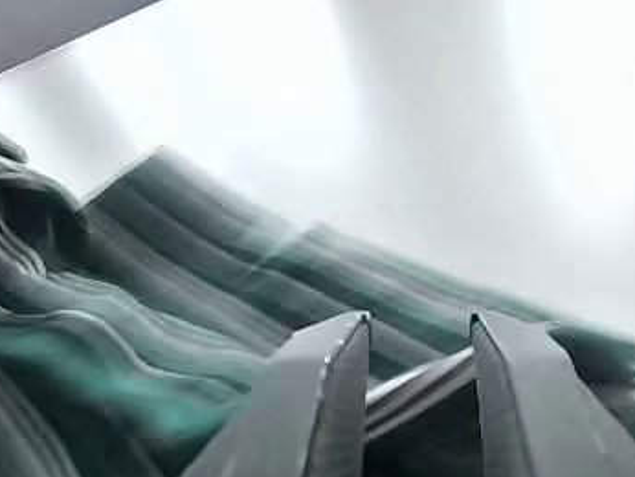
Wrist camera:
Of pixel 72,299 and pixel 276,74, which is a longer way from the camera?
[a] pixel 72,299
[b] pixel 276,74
b
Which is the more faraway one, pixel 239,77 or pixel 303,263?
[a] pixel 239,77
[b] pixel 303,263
a
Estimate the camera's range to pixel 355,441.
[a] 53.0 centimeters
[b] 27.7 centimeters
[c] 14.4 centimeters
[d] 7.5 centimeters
d
